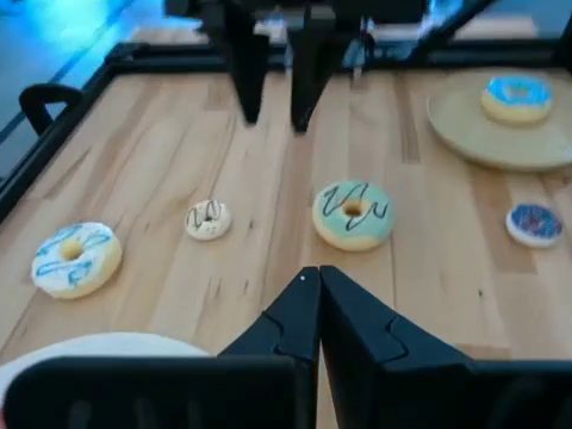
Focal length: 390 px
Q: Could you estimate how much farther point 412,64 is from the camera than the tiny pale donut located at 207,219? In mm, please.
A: About 199 mm
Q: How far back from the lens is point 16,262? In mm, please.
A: About 409 mm
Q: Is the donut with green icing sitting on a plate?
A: No, it is sitting directly on the wooden table.
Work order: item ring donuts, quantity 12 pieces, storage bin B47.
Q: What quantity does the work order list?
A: 12 pieces
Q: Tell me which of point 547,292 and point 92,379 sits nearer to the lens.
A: Point 92,379
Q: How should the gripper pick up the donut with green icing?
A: Close the fingers gently around its outer sides so the icing isn't squashed or scraped.
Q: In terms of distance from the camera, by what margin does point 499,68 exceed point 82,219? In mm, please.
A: About 148 mm
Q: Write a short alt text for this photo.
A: Toy-like donuts with colorful icing are spread over a wooden table beneath a robot gripper.
